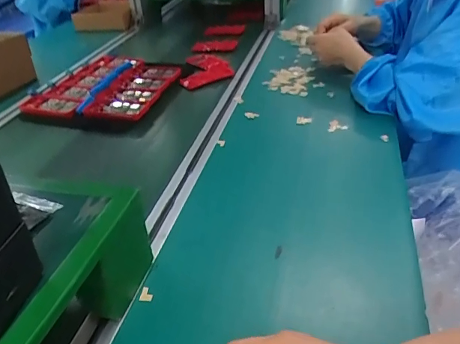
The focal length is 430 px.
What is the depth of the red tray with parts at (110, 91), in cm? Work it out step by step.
Edge pixels: (20, 110), (180, 68)
Real size ≈ 38.9 cm
Size in the image = √((180 - 20)² + (110 - 68)²) = 165 px
Distance = focal length × real size / size in the image = 430 × 38.9 / 165 = 101.4 cm
